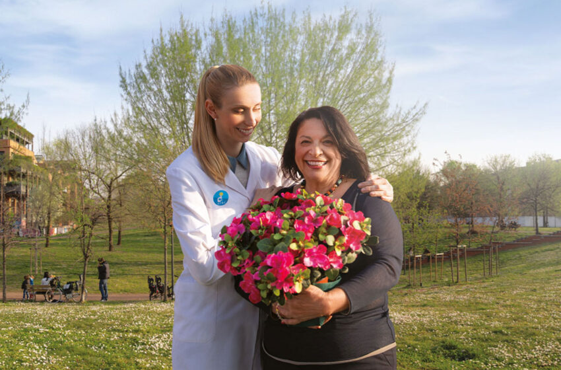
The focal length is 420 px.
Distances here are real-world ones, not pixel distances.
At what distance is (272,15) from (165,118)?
5.64 meters

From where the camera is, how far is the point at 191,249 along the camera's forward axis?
83.0 inches

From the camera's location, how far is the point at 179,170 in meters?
2.37

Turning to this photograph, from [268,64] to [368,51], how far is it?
404 cm

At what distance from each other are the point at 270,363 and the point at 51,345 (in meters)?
6.43

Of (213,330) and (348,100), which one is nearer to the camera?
(213,330)

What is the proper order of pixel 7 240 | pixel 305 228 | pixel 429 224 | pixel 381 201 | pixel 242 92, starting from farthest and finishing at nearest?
pixel 429 224 → pixel 7 240 → pixel 242 92 → pixel 381 201 → pixel 305 228

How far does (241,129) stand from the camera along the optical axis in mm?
2586

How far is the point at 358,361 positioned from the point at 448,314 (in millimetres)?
9919

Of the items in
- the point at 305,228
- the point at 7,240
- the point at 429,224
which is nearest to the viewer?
the point at 305,228

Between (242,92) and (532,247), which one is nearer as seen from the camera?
(242,92)

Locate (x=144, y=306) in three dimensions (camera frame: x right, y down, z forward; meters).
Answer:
(-4.35, 3.89, 13.41)

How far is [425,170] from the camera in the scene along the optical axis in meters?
41.0

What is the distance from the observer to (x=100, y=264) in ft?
62.4

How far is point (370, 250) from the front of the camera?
6.00 feet

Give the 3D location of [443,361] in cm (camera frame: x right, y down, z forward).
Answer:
(255, 276, 655)

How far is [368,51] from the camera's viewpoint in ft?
52.5

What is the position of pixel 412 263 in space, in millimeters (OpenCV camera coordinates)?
(10161, 6005, 32062)

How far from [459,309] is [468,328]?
10.9 feet

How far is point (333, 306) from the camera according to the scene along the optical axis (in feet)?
5.66

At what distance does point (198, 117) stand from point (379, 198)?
122cm

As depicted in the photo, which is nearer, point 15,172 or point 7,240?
point 7,240

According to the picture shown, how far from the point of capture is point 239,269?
1.84 metres
